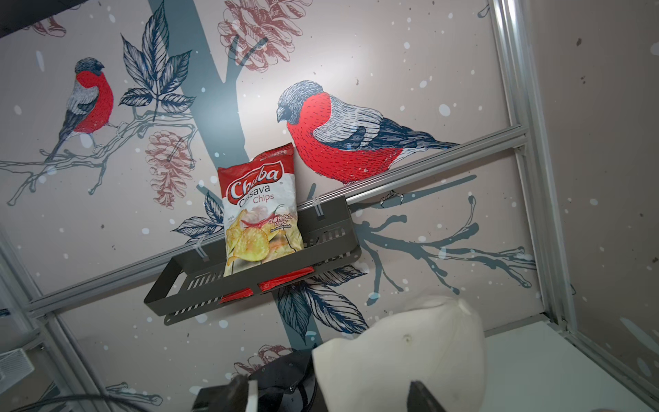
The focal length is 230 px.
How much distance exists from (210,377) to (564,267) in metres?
0.926

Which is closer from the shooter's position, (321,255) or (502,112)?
(321,255)

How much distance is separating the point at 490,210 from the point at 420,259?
0.201 meters

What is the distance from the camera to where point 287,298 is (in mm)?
612

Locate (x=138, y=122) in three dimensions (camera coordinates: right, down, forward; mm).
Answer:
(-432, -171, 520)

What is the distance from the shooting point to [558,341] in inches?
19.15

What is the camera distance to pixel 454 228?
0.577 meters

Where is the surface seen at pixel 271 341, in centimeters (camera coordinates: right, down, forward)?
(-16.1, 35.0, 62.9)

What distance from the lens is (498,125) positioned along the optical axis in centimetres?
51.4

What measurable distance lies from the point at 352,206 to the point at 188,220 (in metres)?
0.403

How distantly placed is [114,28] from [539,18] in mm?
822

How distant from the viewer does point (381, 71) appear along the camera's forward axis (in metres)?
0.498

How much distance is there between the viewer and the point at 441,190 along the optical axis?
557 mm

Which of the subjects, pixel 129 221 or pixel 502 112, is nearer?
pixel 502 112

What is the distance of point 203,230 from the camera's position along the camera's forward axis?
0.574 meters

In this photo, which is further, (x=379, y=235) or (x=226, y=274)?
(x=379, y=235)

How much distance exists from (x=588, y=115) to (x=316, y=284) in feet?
2.006

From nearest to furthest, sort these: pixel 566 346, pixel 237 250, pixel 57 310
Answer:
pixel 237 250 < pixel 566 346 < pixel 57 310

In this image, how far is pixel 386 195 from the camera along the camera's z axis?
1.842 ft

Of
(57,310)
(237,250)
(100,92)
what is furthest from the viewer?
(57,310)

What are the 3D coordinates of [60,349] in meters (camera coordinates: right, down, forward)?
(-0.687, 0.345, 0.587)

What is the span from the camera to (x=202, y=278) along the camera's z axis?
1.666 feet

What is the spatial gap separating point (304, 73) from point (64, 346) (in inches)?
34.58
